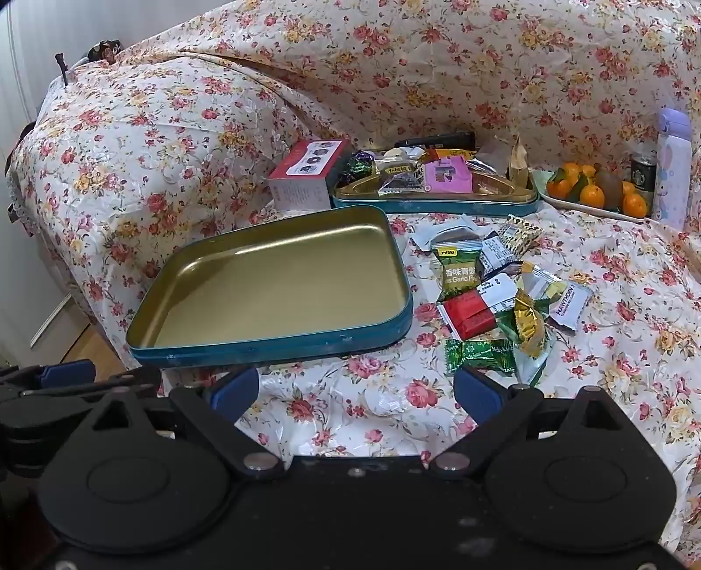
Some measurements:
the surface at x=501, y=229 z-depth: 364mm
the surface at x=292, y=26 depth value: 422mm
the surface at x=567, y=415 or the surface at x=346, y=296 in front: The surface at x=567, y=415
